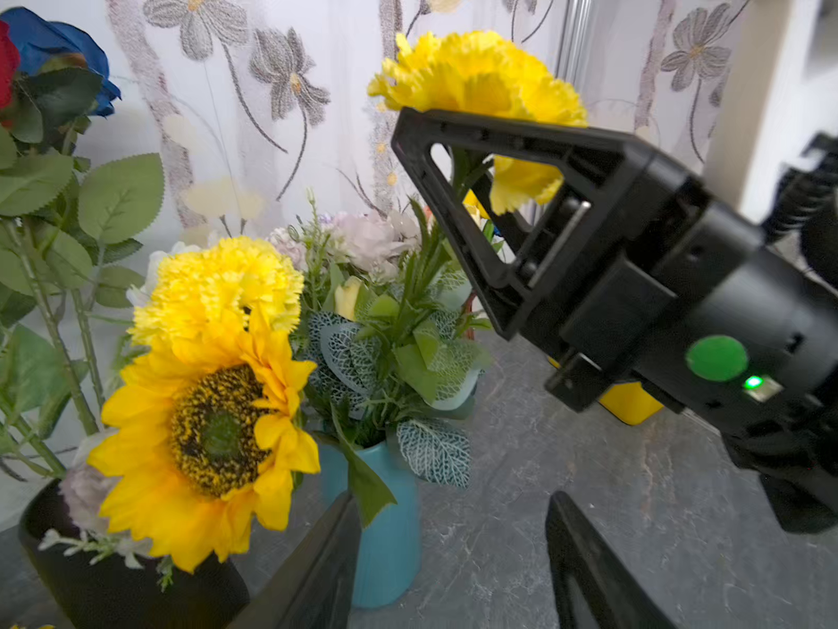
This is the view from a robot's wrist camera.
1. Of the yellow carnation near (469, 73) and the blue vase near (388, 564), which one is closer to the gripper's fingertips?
The yellow carnation
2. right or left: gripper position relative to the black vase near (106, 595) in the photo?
Right
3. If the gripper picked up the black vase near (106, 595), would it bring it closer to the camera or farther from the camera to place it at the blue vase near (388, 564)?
Farther
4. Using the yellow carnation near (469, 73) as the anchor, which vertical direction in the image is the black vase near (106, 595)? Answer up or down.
Down
